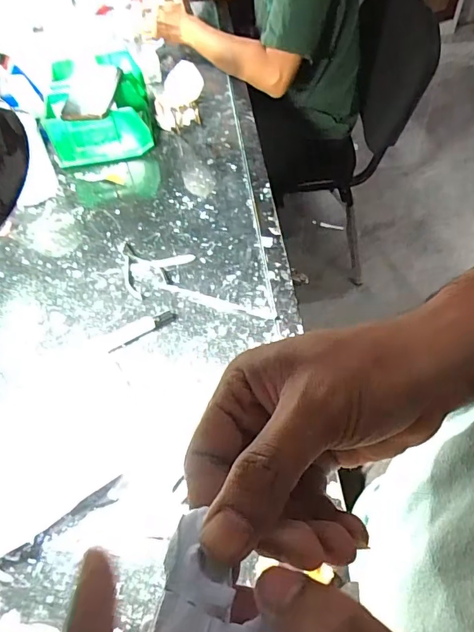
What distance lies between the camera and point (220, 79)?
37.20 inches

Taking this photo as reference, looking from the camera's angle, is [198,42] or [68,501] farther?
[198,42]

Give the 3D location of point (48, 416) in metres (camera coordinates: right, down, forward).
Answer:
(-0.217, 0.115, 0.525)

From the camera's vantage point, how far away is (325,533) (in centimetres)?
16.8

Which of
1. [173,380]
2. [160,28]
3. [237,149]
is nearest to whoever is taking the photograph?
[173,380]

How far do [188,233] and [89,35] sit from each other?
0.730 m

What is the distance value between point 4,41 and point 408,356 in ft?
4.458

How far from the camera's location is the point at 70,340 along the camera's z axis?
58.2 cm

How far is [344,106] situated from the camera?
1.125m

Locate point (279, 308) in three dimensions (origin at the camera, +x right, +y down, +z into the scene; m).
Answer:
(0.055, -0.010, 0.588)

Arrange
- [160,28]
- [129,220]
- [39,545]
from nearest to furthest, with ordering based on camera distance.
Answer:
[39,545]
[129,220]
[160,28]

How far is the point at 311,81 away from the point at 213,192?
1.579 ft

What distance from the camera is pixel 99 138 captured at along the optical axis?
30.13 inches

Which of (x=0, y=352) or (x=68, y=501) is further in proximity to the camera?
(x=0, y=352)

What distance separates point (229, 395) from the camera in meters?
0.198

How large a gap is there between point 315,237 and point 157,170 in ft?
2.990

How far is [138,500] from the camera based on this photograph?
1.494 ft

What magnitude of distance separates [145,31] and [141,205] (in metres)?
0.540

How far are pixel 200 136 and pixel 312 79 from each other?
0.362 m

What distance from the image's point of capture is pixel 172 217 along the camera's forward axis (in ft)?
2.297

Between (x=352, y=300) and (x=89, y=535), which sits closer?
(x=89, y=535)

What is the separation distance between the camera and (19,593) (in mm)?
418

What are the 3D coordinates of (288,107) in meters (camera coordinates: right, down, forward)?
(0.122, -0.493, 1.066)
